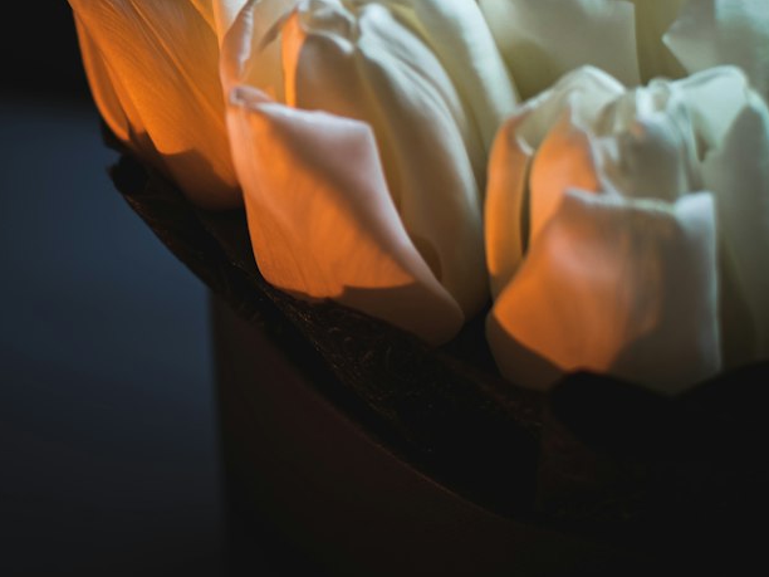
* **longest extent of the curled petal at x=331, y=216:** 5 cm.
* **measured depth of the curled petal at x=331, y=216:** 36 cm.
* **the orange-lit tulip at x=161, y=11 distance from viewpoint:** 39 cm.
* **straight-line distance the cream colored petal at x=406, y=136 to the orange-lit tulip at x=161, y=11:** 5 cm.
